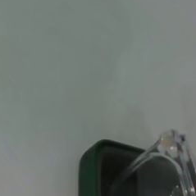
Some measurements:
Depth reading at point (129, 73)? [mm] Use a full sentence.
The distance from the camera to point (129, 73) is 297 millimeters.
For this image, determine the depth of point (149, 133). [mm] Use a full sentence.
From the viewpoint of this photo, point (149, 133) is 282 millimeters away.
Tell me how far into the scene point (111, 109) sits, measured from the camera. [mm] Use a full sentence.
In this image, the depth of point (111, 109) is roughly 275 millimeters.
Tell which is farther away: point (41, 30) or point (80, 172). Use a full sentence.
Between point (41, 30) and point (80, 172), the one lying at greater depth is point (41, 30).
